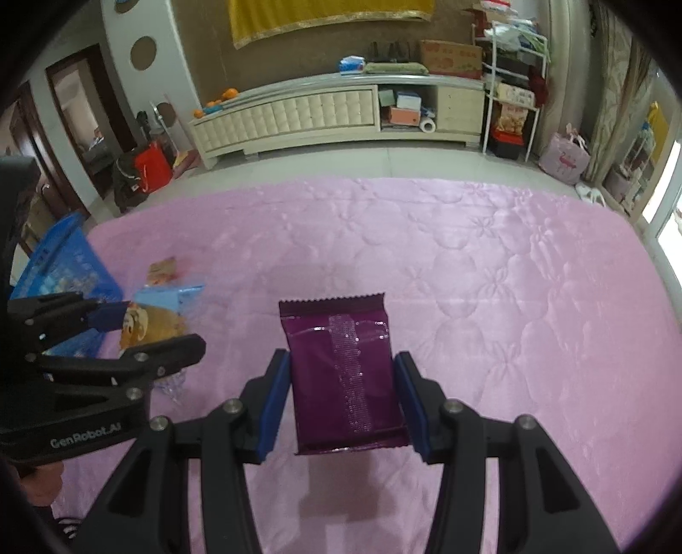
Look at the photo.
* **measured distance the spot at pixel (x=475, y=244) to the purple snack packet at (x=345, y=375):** 7.7in
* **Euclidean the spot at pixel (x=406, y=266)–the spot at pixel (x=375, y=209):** 3.4in
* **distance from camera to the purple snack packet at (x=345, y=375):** 4.3in
